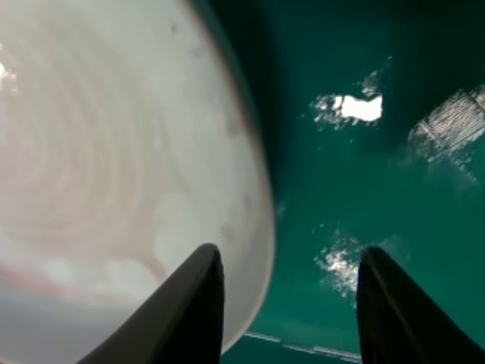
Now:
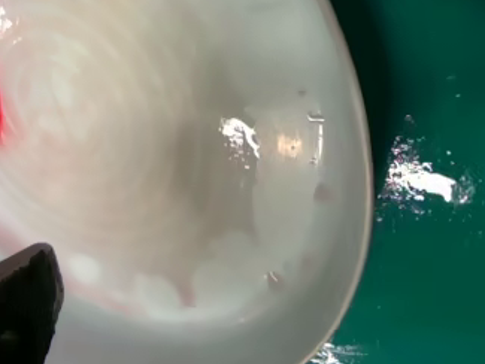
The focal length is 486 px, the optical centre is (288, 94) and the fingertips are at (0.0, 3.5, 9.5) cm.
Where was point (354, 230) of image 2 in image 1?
[260, 162]
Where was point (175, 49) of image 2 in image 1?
[55, 34]
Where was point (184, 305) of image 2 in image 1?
[158, 278]
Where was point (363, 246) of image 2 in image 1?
[266, 180]
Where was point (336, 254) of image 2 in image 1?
[262, 189]
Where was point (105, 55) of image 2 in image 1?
out of view
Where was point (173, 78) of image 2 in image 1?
[61, 59]
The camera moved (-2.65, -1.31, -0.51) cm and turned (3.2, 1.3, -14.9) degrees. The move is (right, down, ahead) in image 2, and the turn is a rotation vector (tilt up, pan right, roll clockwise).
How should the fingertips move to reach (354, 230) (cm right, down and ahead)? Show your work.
Same point in image 1: (260, 162)
Lens distortion: small
With the camera's turn undone = (260, 162) rotated by (-3.2, -1.3, 14.9) degrees = (228, 179)
Shift in x = 228 − 354 = -126 px
Pixels from centre = 228 − 288 = -60 px
Depth = (focal length × move right − pixels from centre × move ahead) / shift = (486 × (-2.65) − (-60) × (-0.51)) / (-126) = (-1287.9 − 30.6) / (-126) = -1318.5 / (-126) = 10.5 cm
Right of the camera = (x − centre x) × depth / focal length = (354 − 288) × 10.5 / 486 = 1.4 cm
Down from the camera = (y − centre y) × depth / focal length = (230 − 94) × 10.5 / 486 = 2.9 cm
Offset = (right, down, depth) − fingertips = (1.4, 2.9, 10.5) − (0.0, 3.5, 9.5) = (1.4, -0.6, 1.0) cm
Would closing now pinch that exact spot? maybe
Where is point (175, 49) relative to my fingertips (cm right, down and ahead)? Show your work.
Same point in image 1: (55, 34)
Lens distortion: small
With the camera's turn undone = (55, 34) rotated by (-3.2, -1.3, 14.9) degrees = (63, 1)
Shift in x = 63 − 175 = -112 px
Pixels from centre = 63 − 288 = -225 px
Depth = (focal length × move right − pixels from centre × move ahead) / shift = (486 × (-2.65) − (-225) × (-0.51)) / (-112) = (-1287.9 − 114.75) / (-112) = -1402.65 / (-112) = 12.5 cm
Right of the camera = (x − centre x) × depth / focal length = (175 − 288) × 12.5 / 486 = -2.9 cm
Down from the camera = (y − centre y) × depth / focal length = (49 − 94) × 12.5 / 486 = -1.2 cm
Offset = (right, down, depth) − fingertips = (-2.9, -1.2, 12.5) − (0.0, 3.5, 9.5) = (-2.9, -4.7, 3.0) cm
Would closing now pinch that exact spot? no
